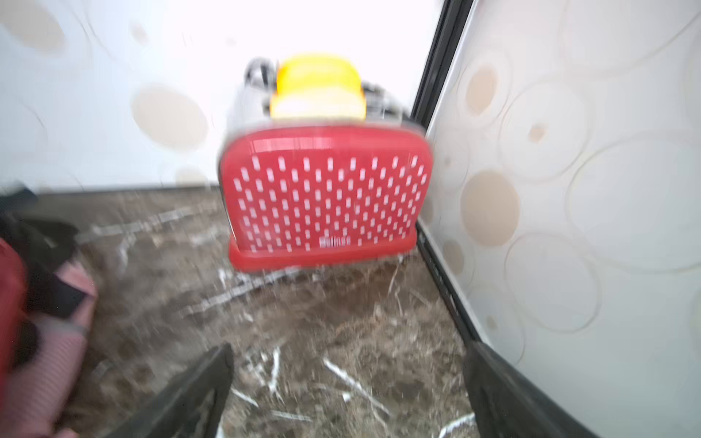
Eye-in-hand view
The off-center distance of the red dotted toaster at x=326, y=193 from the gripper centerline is 28 mm to the left.
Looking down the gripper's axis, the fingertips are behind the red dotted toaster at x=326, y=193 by 196 mm.
